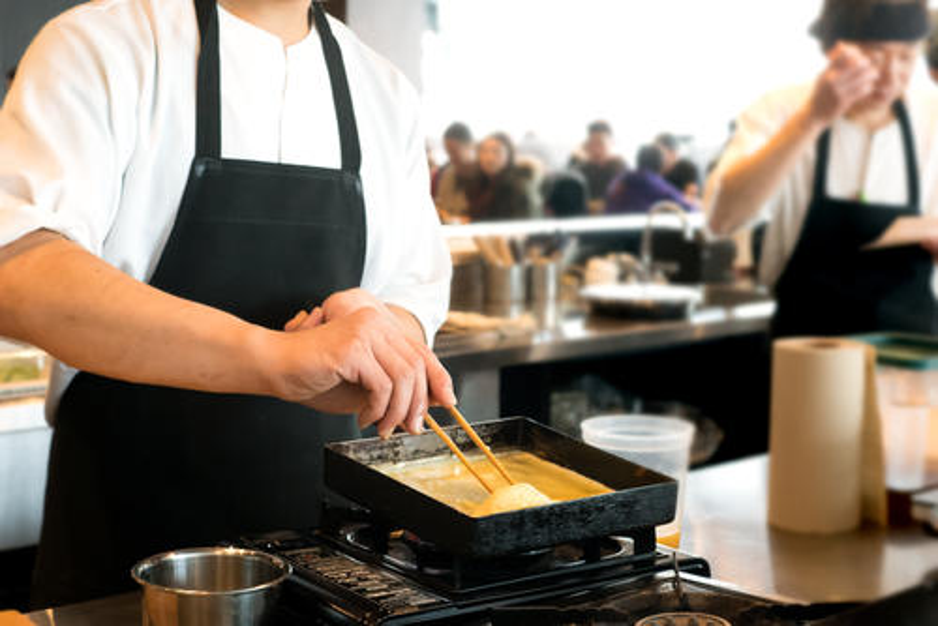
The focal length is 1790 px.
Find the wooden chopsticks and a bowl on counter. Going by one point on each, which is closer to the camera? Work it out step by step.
Wooden chopsticks: at (473, 439), depth ≈ 182.0 cm
Bowl on counter: at (642, 300), depth ≈ 392.8 cm
Depths: 182.0 < 392.8
Closer: wooden chopsticks
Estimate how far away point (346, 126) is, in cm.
211.3
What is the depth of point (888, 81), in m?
3.288
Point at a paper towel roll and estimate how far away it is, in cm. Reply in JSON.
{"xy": [824, 437], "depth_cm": 220.2}
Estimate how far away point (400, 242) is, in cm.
216.8
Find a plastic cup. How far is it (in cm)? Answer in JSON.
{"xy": [648, 452], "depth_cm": 203.9}
